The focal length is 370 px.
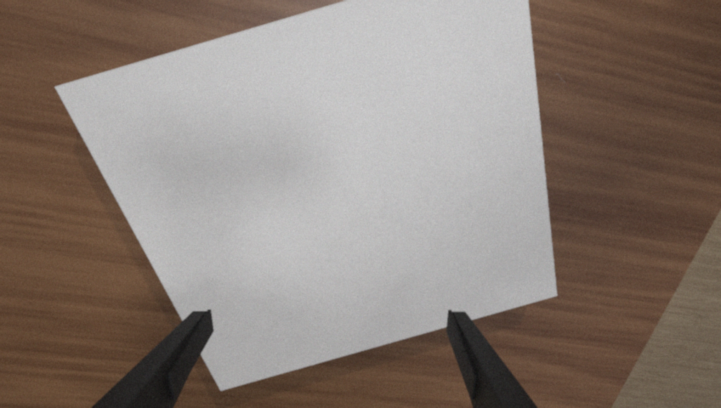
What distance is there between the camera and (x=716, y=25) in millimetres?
213

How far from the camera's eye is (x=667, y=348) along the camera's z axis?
115.1 centimetres

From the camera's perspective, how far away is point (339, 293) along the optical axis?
0.737 ft

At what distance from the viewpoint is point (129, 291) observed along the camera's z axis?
0.24 metres

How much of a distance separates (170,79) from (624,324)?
344mm

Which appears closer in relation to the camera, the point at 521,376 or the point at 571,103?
the point at 571,103

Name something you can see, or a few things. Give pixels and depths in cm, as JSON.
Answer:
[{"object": "box", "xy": [332, 176], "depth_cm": 20.0}]

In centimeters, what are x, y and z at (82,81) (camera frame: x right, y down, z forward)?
(-13.0, -5.7, 17.4)

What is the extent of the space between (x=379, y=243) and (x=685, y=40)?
211mm

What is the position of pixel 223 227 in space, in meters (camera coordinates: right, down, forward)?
(-0.075, 0.013, 0.204)

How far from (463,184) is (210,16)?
16.0 centimetres

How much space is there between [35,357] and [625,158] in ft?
1.34

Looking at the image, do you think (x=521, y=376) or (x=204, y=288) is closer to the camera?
(x=204, y=288)

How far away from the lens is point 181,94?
0.589 ft

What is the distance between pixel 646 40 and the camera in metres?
0.21

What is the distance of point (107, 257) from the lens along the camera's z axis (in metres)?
0.23

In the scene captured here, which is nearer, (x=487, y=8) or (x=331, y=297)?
(x=487, y=8)

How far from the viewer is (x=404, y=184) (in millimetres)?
205
